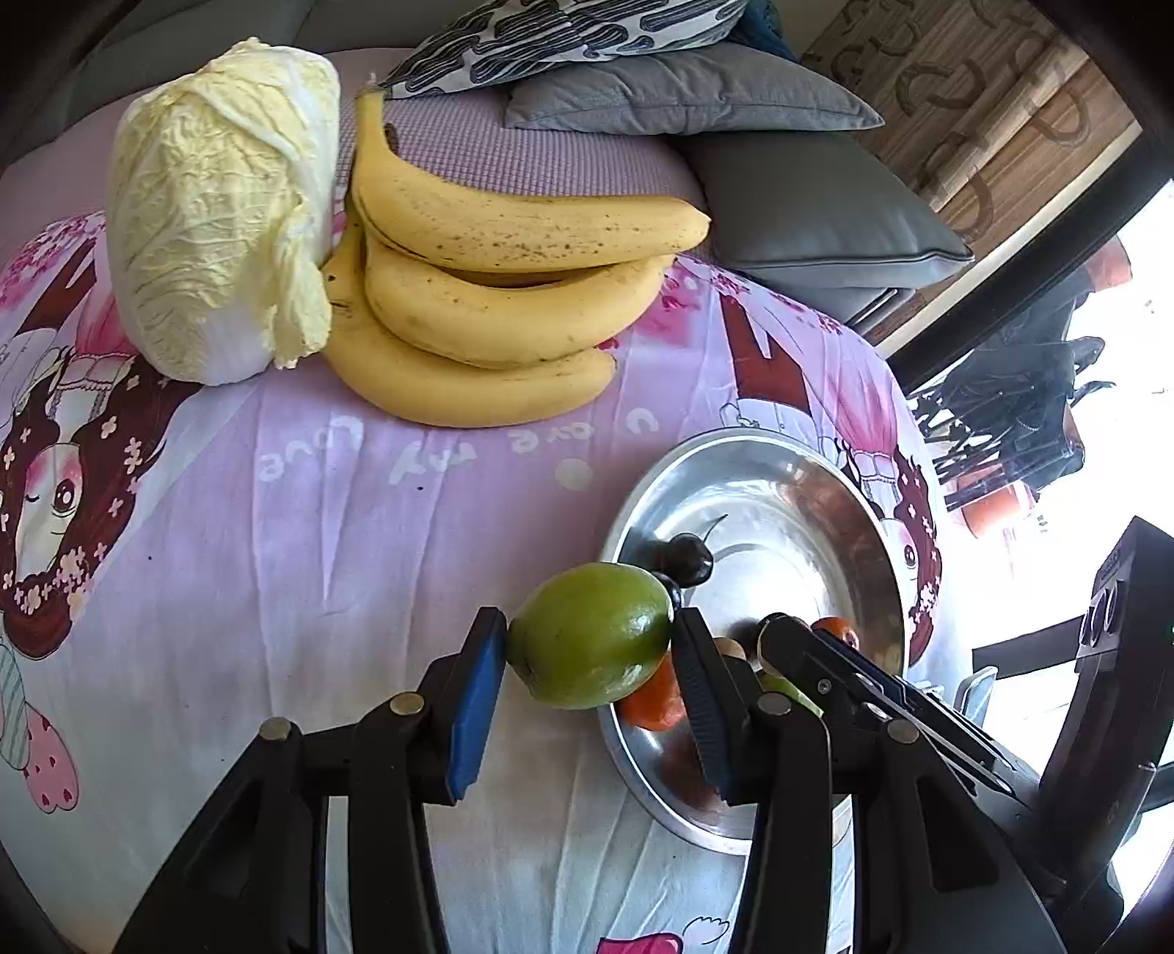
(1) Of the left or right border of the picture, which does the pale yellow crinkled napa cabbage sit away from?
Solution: right
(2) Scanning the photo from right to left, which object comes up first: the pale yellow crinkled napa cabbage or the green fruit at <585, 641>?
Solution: the green fruit
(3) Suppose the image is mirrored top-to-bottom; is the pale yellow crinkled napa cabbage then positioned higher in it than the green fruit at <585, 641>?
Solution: no
